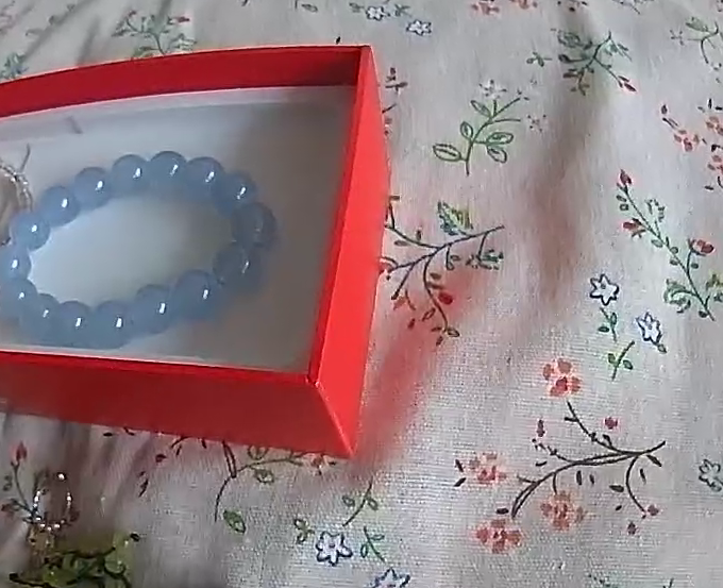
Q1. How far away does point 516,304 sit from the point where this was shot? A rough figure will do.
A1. 19 centimeters

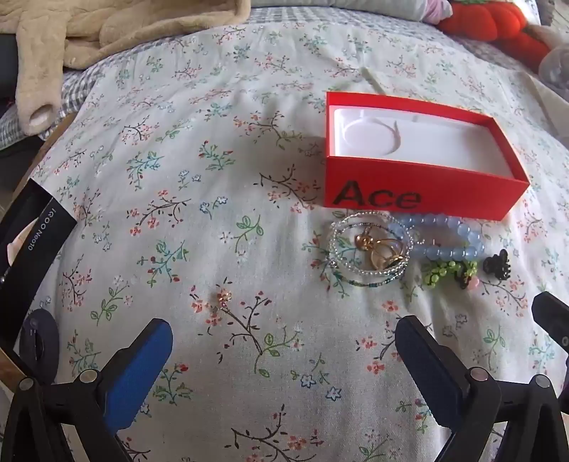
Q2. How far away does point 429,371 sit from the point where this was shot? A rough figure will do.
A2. 7 centimeters

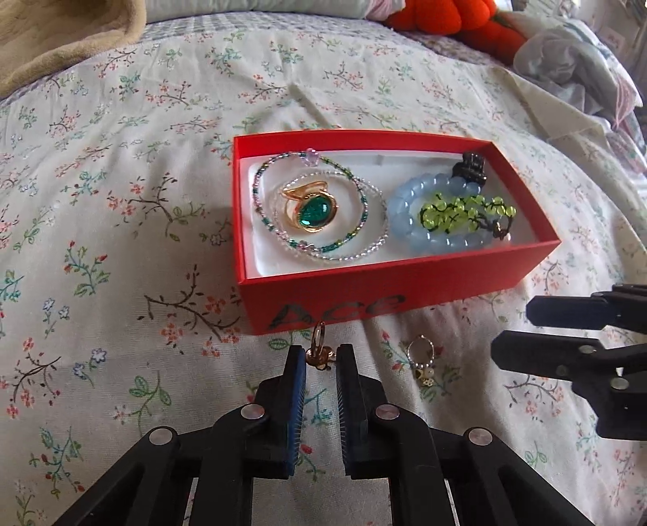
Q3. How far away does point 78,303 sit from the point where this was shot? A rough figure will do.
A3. 13 centimeters

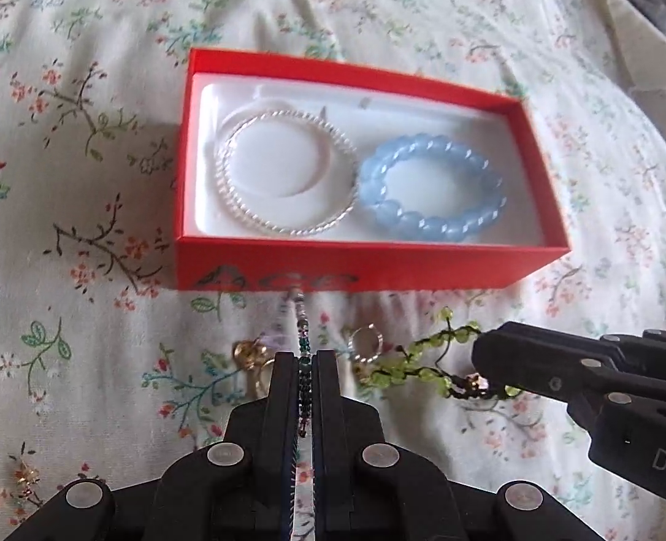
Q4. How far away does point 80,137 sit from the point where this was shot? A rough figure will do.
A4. 19 centimeters

